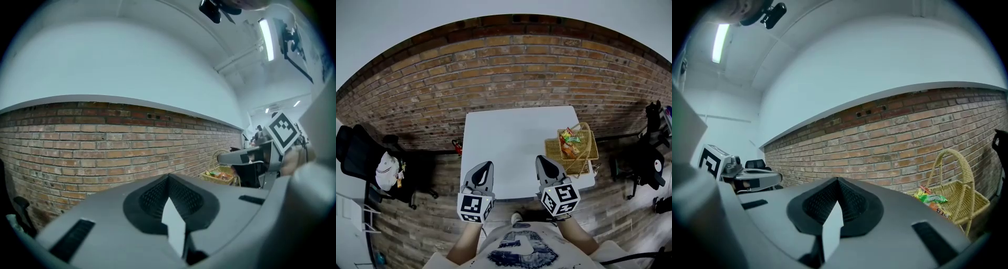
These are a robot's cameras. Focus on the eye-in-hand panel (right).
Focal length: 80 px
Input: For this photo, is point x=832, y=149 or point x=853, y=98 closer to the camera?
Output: point x=853, y=98
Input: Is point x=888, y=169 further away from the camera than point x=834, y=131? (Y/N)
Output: N
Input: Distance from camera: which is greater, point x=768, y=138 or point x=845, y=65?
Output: point x=768, y=138
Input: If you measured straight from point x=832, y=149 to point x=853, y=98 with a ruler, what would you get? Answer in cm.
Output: 43.2
